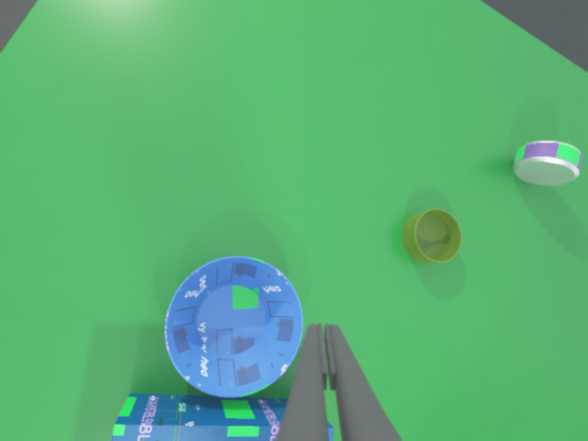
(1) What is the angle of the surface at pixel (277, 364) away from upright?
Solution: 29 degrees
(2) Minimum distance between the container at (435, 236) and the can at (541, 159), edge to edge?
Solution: 6 inches
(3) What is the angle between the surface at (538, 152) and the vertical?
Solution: 29 degrees
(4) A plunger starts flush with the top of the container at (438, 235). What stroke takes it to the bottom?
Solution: 1 inch
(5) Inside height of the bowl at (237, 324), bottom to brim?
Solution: 2 inches
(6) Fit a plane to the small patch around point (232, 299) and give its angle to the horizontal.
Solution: 0 degrees
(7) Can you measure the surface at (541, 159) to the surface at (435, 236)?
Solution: 7 inches
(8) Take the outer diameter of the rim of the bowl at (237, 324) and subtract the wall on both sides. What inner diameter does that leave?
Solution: 6 inches
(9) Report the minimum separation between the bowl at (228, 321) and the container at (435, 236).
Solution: 7 inches
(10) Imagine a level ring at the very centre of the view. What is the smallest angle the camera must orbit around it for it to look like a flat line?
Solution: 73 degrees
